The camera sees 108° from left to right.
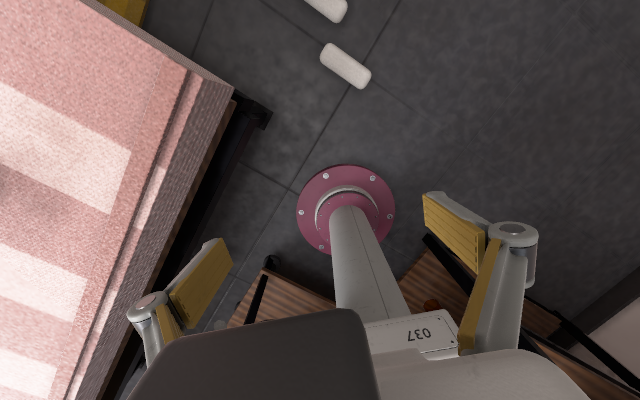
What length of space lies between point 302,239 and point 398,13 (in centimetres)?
106.0

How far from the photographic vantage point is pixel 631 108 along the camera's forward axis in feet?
3.37

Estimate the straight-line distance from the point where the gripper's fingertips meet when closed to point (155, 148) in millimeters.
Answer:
283

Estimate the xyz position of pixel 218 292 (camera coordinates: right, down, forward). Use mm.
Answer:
(-584, 532, 1355)

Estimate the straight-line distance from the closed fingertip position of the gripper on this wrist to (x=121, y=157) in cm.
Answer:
33.7

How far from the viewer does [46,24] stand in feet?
0.92

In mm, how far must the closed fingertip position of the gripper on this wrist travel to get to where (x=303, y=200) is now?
949

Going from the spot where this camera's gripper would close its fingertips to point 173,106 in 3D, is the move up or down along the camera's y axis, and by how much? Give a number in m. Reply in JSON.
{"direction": "up", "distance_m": 0.142}

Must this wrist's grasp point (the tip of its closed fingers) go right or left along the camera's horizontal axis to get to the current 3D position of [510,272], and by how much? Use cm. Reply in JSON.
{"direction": "right", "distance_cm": 7.0}

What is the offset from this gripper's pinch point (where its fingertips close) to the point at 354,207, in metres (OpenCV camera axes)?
(0.145, 0.010, 0.834)

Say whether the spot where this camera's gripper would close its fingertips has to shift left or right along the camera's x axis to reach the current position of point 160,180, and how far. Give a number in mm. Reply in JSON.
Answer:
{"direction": "left", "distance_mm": 236}

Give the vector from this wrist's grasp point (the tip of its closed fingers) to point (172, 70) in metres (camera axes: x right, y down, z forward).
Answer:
(-0.181, -0.180, 0.115)

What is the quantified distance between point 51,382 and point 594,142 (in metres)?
2.01

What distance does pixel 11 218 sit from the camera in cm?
36.5

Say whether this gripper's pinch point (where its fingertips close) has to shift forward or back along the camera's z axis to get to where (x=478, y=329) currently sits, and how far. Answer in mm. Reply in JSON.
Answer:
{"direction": "back", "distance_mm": 105}

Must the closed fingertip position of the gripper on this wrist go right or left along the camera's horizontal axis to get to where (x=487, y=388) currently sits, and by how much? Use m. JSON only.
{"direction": "right", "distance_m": 0.025}

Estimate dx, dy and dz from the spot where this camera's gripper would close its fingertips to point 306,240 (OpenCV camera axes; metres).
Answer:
(-0.073, 0.191, 1.070)

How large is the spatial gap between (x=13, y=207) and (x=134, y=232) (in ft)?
0.58

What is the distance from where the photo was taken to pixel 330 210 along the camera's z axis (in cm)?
103.3

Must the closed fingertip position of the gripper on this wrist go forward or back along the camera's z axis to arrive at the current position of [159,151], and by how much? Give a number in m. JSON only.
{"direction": "forward", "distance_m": 0.154}
